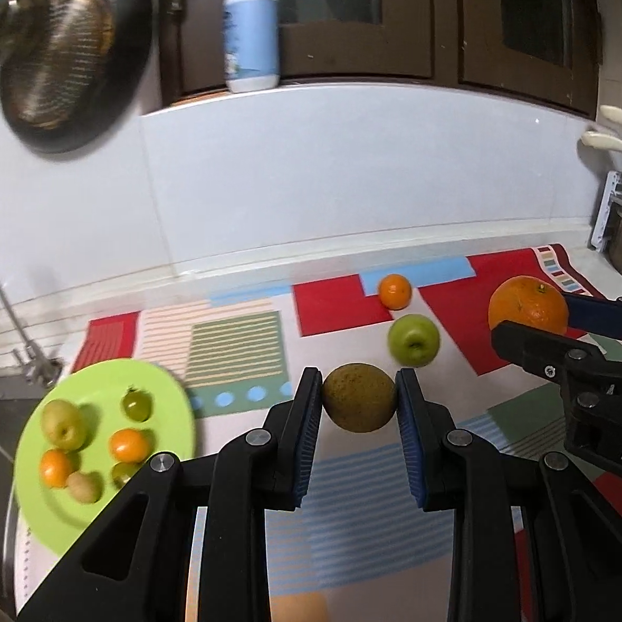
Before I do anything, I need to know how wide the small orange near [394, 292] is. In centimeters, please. ~3.9 centimeters
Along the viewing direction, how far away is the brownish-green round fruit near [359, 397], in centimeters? ~10.4 centimeters
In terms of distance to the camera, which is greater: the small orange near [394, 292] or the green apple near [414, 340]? The small orange
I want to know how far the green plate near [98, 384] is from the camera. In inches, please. ~9.8 inches
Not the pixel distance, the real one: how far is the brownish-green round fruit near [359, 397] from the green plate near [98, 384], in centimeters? ~31.4 centimeters
